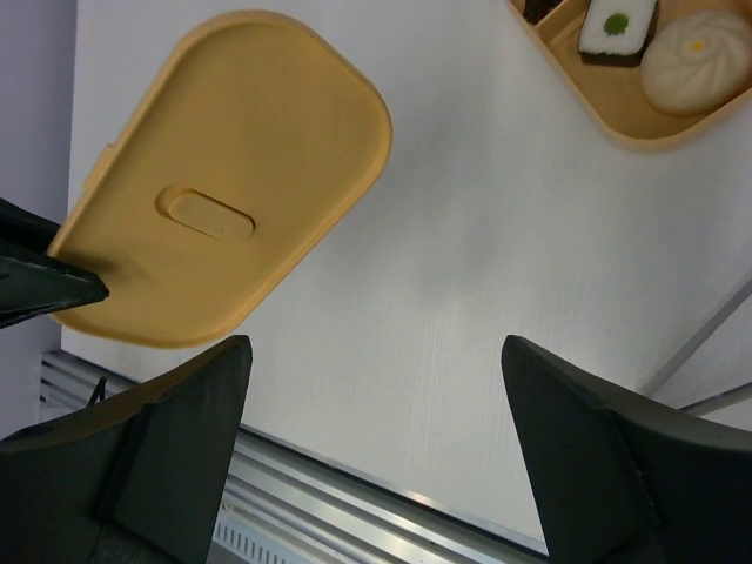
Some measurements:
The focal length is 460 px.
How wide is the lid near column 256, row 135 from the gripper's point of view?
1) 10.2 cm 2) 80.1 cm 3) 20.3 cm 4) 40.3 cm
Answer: 1) 10.2 cm
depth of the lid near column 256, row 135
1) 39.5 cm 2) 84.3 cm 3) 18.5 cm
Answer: 3) 18.5 cm
